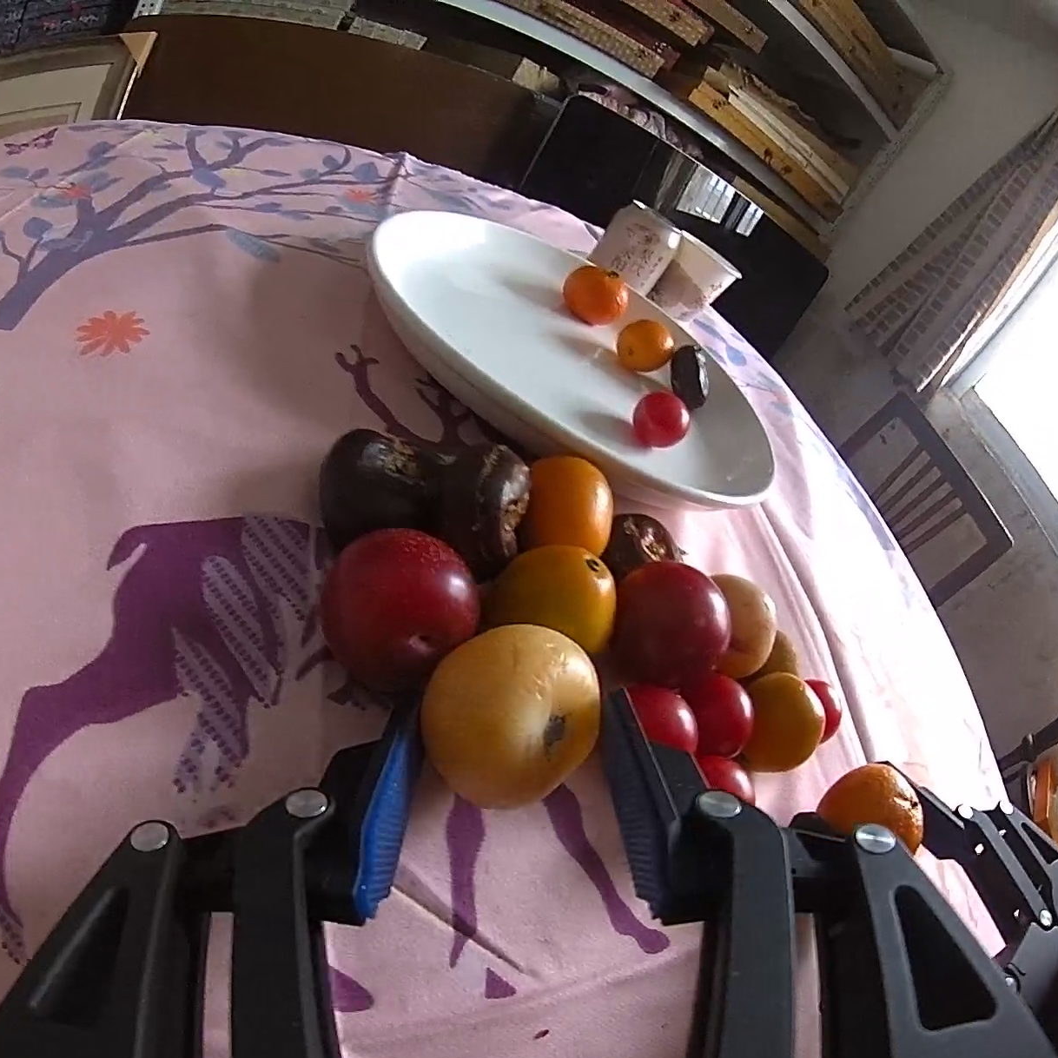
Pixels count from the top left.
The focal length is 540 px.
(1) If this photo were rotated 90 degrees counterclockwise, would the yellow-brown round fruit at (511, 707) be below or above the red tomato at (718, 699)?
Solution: Below
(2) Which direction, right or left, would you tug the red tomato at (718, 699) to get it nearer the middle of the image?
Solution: Left
